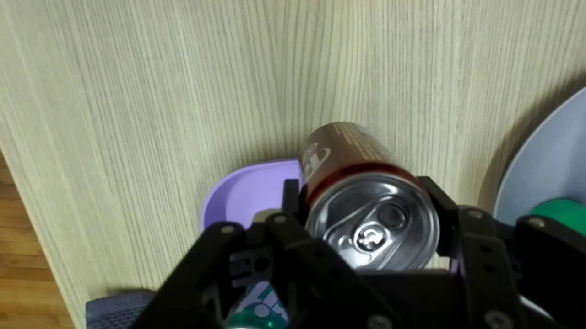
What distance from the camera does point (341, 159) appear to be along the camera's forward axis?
0.146 metres

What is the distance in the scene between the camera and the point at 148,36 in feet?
0.875

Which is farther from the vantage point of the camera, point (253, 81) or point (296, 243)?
point (253, 81)

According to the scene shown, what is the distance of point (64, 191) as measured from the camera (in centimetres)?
32.1

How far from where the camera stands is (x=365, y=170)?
0.434 ft

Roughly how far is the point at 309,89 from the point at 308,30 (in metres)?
0.045

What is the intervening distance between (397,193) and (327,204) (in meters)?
0.028

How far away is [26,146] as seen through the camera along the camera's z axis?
30.8cm

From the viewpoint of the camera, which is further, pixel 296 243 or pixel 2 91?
pixel 2 91

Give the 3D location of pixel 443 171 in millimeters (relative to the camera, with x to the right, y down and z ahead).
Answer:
(128, 6, 290)

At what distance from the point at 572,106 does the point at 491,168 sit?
73 millimetres

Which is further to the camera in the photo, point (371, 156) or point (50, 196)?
point (50, 196)

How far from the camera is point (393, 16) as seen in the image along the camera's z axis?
25.0cm

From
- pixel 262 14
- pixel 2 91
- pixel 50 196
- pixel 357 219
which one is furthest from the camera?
pixel 50 196

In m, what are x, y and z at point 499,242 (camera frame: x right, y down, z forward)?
(0.062, 0.024, 0.102)

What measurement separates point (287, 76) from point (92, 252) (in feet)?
0.875

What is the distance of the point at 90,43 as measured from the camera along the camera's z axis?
0.893 ft

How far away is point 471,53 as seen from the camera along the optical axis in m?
0.257

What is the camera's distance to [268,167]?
292mm

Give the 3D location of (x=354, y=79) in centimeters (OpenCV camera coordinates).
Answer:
(4.7, -6.8, 26.8)

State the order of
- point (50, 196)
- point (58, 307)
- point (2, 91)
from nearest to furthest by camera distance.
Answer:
point (2, 91) < point (50, 196) < point (58, 307)

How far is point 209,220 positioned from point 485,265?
252 mm

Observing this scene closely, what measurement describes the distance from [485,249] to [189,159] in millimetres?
254
